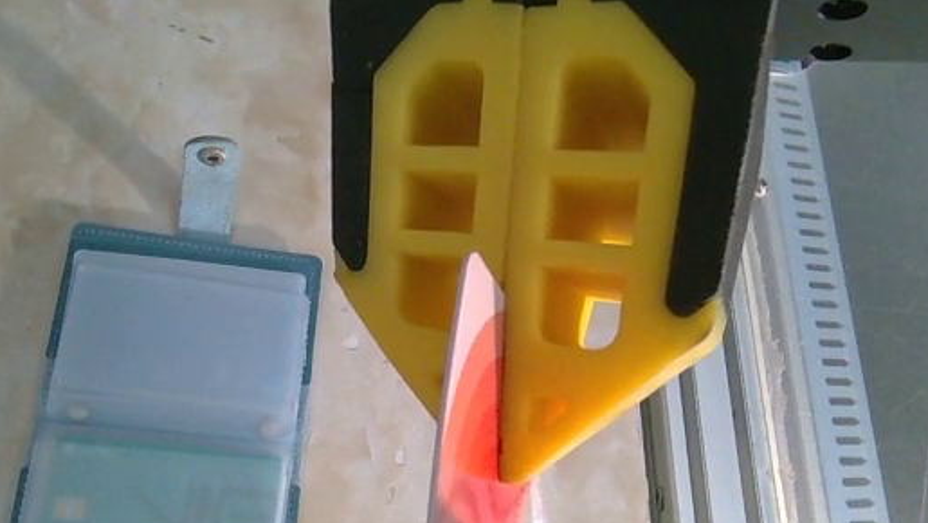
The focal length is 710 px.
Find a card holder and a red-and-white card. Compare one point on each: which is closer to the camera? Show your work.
Card holder: at (168, 240), depth ≈ 30.0 cm
Red-and-white card: at (462, 484), depth ≈ 8.0 cm
Comparison: 8.0 < 30.0
Closer to the camera: red-and-white card
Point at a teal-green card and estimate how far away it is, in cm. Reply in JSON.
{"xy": [150, 520], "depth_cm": 26.8}
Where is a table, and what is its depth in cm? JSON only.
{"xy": [60, 42], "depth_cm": 31.6}
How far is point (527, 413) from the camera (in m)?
0.094
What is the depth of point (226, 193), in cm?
30.1
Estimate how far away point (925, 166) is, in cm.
45.3
